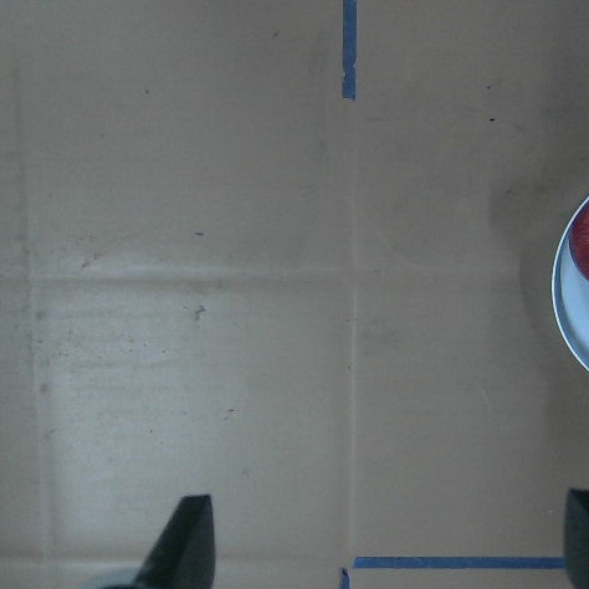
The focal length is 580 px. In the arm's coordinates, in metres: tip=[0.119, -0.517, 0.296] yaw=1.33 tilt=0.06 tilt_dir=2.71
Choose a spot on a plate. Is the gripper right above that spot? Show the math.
Plate: at (582, 326)
Spot straight below the gripper: (357, 356)
Gap right in the image ≈ 0.173 m
Gap up in the image ≈ 0.021 m
Image right, in the arm's axes = (cos(yaw), sin(yaw)) = (cos(1.33), sin(1.33)) = (0.238, 0.971)
Image up, in the arm's axes = (-sin(yaw), cos(yaw)) = (-0.971, 0.238)
Move = gap right × image right + gap up × image up = 0.173 × (0.238, 0.971) + 0.021 × (-0.971, 0.238) = (0.021, 0.173) m
Goal = tip + move = (0.119, -0.517) + (0.021, 0.173) = (0.140, -0.344) m
Distance to move = √(0.021² + 0.173²) = 0.174 m
Lined up (within 0.02 m)? 0.174 ≥ 0.02, so no
